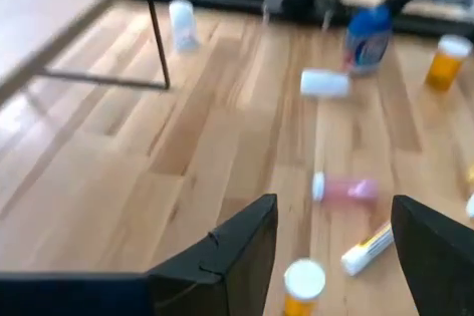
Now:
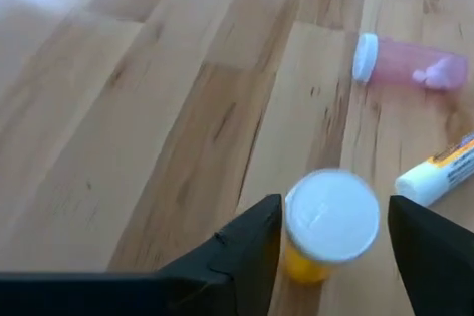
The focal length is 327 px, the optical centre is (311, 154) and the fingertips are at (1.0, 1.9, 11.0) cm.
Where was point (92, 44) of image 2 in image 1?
[156, 195]
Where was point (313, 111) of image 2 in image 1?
[292, 221]
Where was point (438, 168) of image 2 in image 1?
[363, 248]
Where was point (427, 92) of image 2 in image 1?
[357, 202]
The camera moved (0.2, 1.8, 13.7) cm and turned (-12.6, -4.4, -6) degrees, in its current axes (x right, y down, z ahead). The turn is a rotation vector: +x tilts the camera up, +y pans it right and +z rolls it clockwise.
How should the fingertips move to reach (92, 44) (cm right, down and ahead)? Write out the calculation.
Match in image 1: (156, 195)
Lens distortion: small
Without the rotation = (156, 195) rotated by (12.6, 4.4, 6) degrees = (186, 108)
Parallax in x = 186 - 92 = 94 px
Pixels from centre = 186 - 311 = -125 px
Depth = (focal length * move right - pixels from centre * move ahead) / parallax = (327 * 0.2 - (-125) * 13.7) / 94 = (65.4 - (-1712.5)) / 94 = 1777.9 / 94 = 18.9 cm
Right of the camera = (x - centre x) * depth / focal length = (92 - 311) * 18.9 / 327 = -12.7 cm
Down from the camera = (y - centre y) * depth / focal length = (44 - 154) * 18.9 / 327 = -6.4 cm
Offset = (right, down, depth) - fingertips = (-12.7, -6.4, 18.9) - (1.0, 1.9, 11.0) = (-13.7, -8.3, 7.9) cm
Would closing now pinch that exact spot? no
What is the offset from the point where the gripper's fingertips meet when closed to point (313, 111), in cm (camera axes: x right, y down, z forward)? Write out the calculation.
Match in image 1: (292, 221)
Lens distortion: small
Without the rotation = (292, 221) rotated by (12.6, 4.4, 6) degrees = (314, 147)
Parallax in y = 147 - 111 = 36 px
Pixels from centre = 147 - 154 = -7 px
Depth = (focal length * move down - pixels from centre * move ahead) / parallax = (327 * 1.8 - (-7) * 13.7) / 36 = (588.6 - (-95.9)) / 36 = 684.5 / 36 = 19.0 cm
Right of the camera = (x - centre x) * depth / focal length = (313 - 311) * 19.0 / 327 = 0.1 cm
Down from the camera = (y - centre y) * depth / focal length = (111 - 154) * 19.0 / 327 = -2.5 cm
Offset = (right, down, depth) - fingertips = (0.1, -2.5, 19.0) - (1.0, 1.9, 11.0) = (-0.9, -4.4, 8.0) cm
Would closing now pinch that exact spot? no
